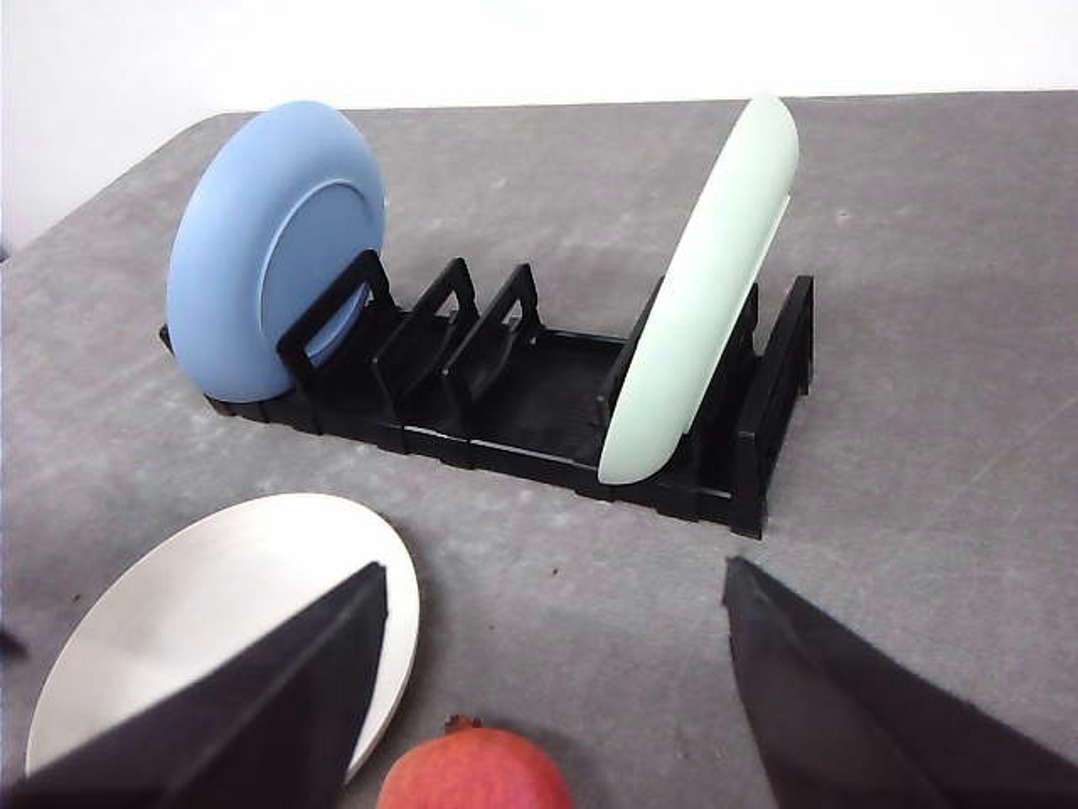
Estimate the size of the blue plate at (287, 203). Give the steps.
Physical size ≈ 17.7 cm
Edge pixels: (185, 374), (349, 122)
Size in pixels = √((349 - 185)² + (374 - 122)²) = 301 px
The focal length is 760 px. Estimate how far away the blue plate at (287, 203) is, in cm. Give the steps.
Depth = focal length · physical size / size in pixels = 760 · 17.7 / 301 = 44.7 cm
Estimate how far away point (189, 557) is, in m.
0.45
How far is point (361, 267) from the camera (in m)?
0.52
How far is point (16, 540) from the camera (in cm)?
51.0
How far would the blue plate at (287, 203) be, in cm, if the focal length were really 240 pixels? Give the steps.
Depth = focal length · physical size / size in pixels = 240 · 17.7 / 301 = 14.1 cm
